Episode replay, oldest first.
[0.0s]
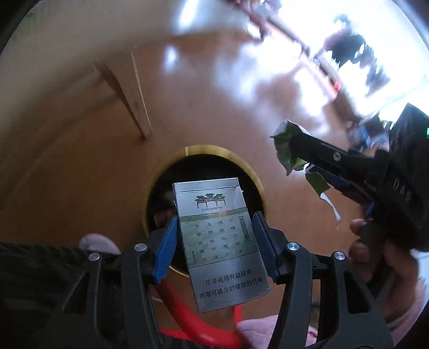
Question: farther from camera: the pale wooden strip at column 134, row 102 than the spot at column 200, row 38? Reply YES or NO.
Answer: NO

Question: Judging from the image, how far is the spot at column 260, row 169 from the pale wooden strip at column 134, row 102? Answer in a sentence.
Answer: The spot at column 260, row 169 and the pale wooden strip at column 134, row 102 sit about 0.582 m from each other.

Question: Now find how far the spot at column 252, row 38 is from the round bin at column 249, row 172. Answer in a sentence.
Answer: The distance separating the round bin at column 249, row 172 and the spot at column 252, row 38 is roughly 1.629 m.

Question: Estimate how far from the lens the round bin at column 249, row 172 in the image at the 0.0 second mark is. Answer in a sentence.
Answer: Seen from the camera, the round bin at column 249, row 172 in the image at the 0.0 second mark lies at a depth of 0.320 m.

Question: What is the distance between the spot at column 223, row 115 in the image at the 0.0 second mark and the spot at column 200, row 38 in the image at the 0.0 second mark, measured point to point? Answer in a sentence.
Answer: A straight line from the spot at column 223, row 115 in the image at the 0.0 second mark to the spot at column 200, row 38 in the image at the 0.0 second mark would be 0.669 m long.

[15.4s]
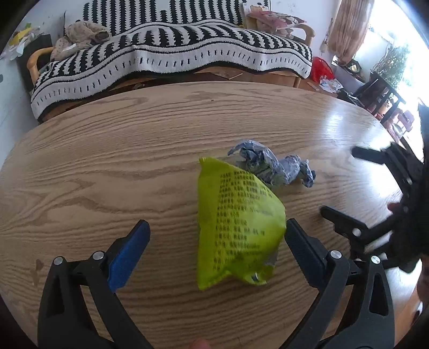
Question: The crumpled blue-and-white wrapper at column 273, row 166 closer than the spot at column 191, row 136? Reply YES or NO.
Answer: YES

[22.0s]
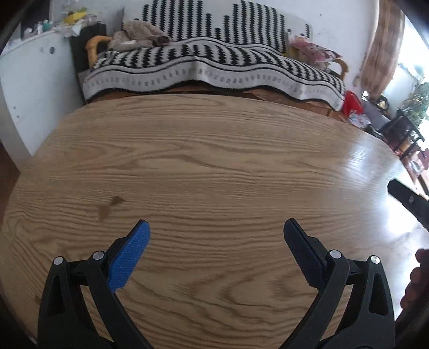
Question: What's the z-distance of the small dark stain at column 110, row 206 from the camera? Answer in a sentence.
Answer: The distance between the camera and the small dark stain at column 110, row 206 comes out to 0.165 m.

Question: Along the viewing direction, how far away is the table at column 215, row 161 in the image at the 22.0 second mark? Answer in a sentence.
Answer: Seen from the camera, the table at column 215, row 161 in the image at the 22.0 second mark lies at a depth of 0.224 m.

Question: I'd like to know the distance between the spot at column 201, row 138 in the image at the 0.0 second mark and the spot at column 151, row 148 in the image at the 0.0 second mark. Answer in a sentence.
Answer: Between the spot at column 201, row 138 in the image at the 0.0 second mark and the spot at column 151, row 148 in the image at the 0.0 second mark, the distance is 0.198 m.

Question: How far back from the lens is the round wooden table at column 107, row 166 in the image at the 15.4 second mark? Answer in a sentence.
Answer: From the lens, the round wooden table at column 107, row 166 in the image at the 15.4 second mark is about 0.156 m away.

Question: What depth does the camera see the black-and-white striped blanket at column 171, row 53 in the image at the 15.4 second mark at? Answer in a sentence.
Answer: The distance between the camera and the black-and-white striped blanket at column 171, row 53 in the image at the 15.4 second mark comes out to 0.551 m.

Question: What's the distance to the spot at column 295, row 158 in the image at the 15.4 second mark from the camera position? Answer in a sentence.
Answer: The camera sees the spot at column 295, row 158 in the image at the 15.4 second mark at a depth of 0.147 m.

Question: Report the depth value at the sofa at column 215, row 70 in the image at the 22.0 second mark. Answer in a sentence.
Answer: In camera coordinates, the sofa at column 215, row 70 in the image at the 22.0 second mark has a depth of 0.689 m.

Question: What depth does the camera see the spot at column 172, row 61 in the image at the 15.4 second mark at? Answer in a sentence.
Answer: The image puts the spot at column 172, row 61 in the image at the 15.4 second mark at a depth of 0.579 m.

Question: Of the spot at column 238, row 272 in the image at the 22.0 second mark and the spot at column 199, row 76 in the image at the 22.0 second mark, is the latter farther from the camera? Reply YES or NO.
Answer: YES

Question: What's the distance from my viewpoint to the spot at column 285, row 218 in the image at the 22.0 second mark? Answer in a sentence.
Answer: The distance from the camera to the spot at column 285, row 218 in the image at the 22.0 second mark is 0.177 m.

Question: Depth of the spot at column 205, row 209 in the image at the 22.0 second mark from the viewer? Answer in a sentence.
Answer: The distance between the camera and the spot at column 205, row 209 in the image at the 22.0 second mark comes out to 0.178 m.

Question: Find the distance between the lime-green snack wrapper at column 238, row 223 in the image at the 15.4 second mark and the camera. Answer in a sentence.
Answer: The image puts the lime-green snack wrapper at column 238, row 223 in the image at the 15.4 second mark at a depth of 0.079 m.

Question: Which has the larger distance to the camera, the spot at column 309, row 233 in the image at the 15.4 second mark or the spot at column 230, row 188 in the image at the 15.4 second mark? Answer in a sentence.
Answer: Given the spot at column 309, row 233 in the image at the 15.4 second mark and the spot at column 230, row 188 in the image at the 15.4 second mark, the farther one from the lens is the spot at column 309, row 233 in the image at the 15.4 second mark.

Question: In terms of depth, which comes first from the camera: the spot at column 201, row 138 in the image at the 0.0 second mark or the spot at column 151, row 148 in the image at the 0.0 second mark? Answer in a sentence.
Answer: Of the spot at column 201, row 138 in the image at the 0.0 second mark and the spot at column 151, row 148 in the image at the 0.0 second mark, the shallower in depth is the spot at column 151, row 148 in the image at the 0.0 second mark.

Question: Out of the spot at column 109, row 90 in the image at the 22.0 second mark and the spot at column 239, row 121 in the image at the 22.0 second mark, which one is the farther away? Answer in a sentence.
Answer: Comparing the spot at column 109, row 90 in the image at the 22.0 second mark with the spot at column 239, row 121 in the image at the 22.0 second mark, the object at greater depth is the spot at column 109, row 90 in the image at the 22.0 second mark.

